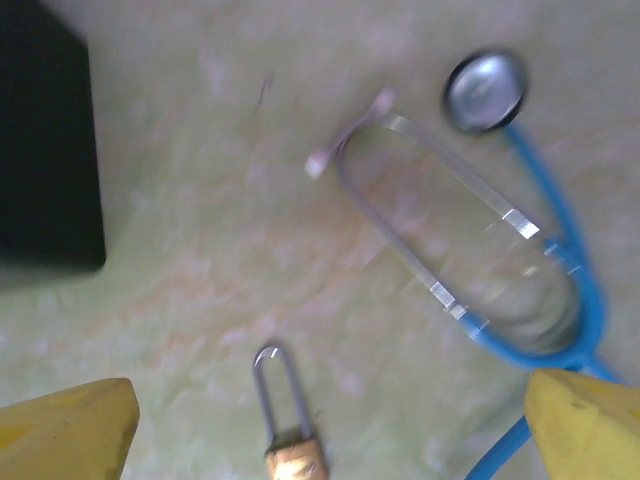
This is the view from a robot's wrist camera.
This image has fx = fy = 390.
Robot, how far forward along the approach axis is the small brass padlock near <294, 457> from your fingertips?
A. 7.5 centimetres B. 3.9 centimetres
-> A
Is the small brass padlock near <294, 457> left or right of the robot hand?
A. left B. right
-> A
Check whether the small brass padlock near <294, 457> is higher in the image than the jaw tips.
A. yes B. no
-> B
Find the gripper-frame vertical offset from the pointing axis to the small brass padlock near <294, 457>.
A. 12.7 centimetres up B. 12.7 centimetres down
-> B
